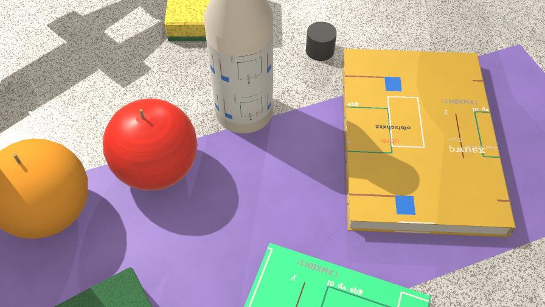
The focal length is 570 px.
Query: Estimate the camera's range to the spot at pixel <384, 148>. Reply in plain English.
Result: Seen from the camera, the spot at pixel <384, 148> lies at a depth of 52.0 cm.
Query: Distance of the book at pixel <421, 145> from the lens? Reply in plain English.
Result: The scene depth at the book at pixel <421, 145> is 52.1 cm.
Query: Relative to the camera, is the spot at pixel <375, 224> nearer than the cylinder at pixel <320, 41>? Write 1 for yes and 0 for no.
Result: 1
Query: Distance from the book at pixel <421, 145> to the cylinder at pixel <320, 41>? Reply in plain English.
Result: In the real scene, the cylinder at pixel <320, 41> and the book at pixel <421, 145> are separated by 15.2 cm, point to point.
Query: Tell me the distance from the viewpoint to the spot at pixel <177, 256>. Reply in plain English.
Result: From the lens, the spot at pixel <177, 256> is about 47.7 cm away.
